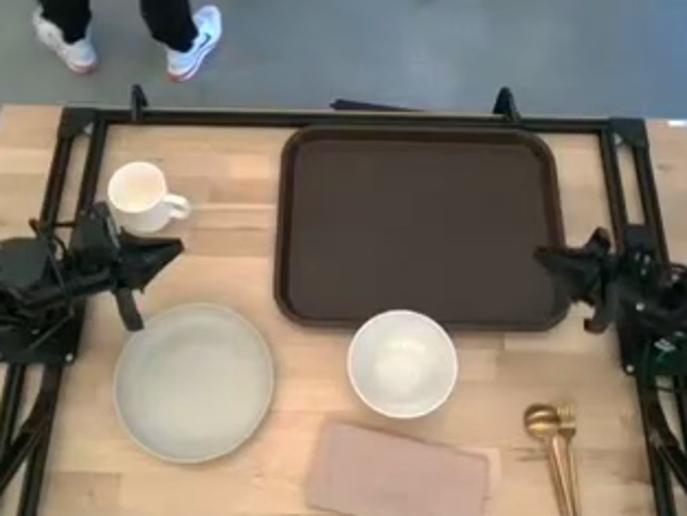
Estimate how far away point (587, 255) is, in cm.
87.5
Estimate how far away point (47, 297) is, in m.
0.856
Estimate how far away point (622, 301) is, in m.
0.781
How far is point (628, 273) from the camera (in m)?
0.838
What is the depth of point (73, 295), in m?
0.868
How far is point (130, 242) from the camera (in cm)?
89.5
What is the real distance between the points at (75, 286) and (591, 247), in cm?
64.5
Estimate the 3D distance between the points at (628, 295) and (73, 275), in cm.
67.5
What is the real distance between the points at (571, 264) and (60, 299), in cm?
63.0
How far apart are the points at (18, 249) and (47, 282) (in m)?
0.054
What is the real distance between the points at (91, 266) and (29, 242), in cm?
7.9
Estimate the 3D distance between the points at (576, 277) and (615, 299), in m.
0.084
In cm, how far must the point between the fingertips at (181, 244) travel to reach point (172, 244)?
1.1
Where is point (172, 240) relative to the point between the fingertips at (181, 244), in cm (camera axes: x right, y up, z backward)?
-1.0, 0.6, 0.5
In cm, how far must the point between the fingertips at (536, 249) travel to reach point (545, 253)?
1.6
